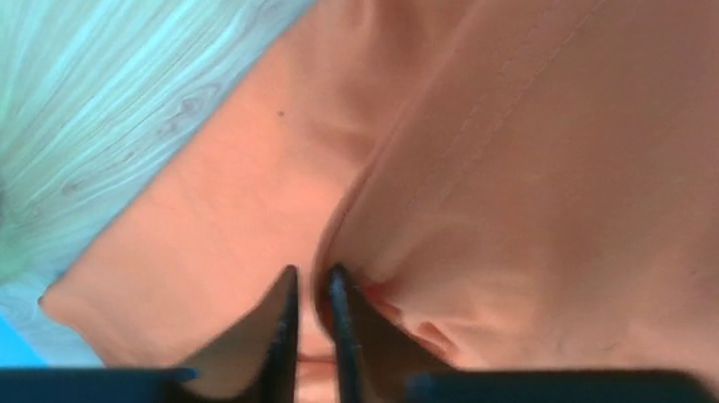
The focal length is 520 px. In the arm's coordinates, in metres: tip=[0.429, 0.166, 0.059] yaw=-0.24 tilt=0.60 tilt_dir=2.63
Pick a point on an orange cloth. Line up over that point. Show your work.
Orange cloth: at (503, 124)
Where the gripper would land: (331, 259)
Gap right in the picture ≈ 0.034 m
Gap up in the picture ≈ 0.045 m
Picture right, in the arm's axes = (cos(yaw), sin(yaw)) = (cos(-0.24), sin(-0.24)) = (0.971, -0.238)
Picture up, in the arm's axes = (-sin(yaw), cos(yaw)) = (0.238, 0.971)
Move = gap right × picture right + gap up × picture up = 0.034 × (0.971, -0.238) + 0.045 × (0.238, 0.971) = (0.044, 0.036) m
Goal = tip + move = (0.429, 0.166) + (0.044, 0.036) = (0.473, 0.202) m
Distance to move = √(0.044² + 0.036²) = 0.057 m
Already lined up (within 0.02 m)? 0.057 ≥ 0.02, so no
